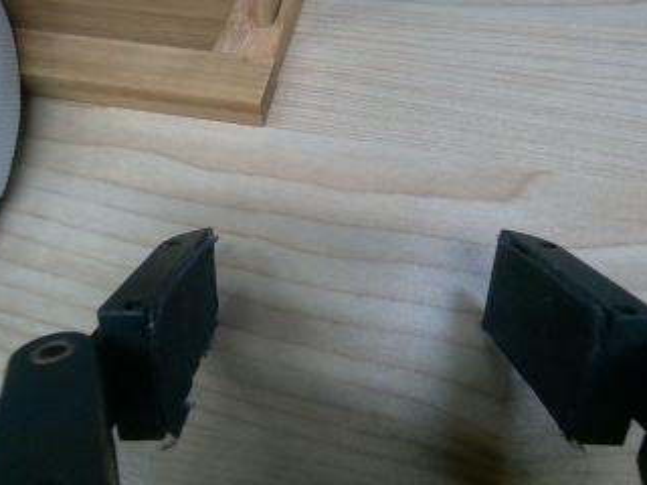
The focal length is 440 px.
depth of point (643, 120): 5.6 inches
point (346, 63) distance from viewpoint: 6.0 inches
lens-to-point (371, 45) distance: 6.2 inches
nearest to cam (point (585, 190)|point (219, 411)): point (219, 411)
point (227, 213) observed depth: 4.8 inches
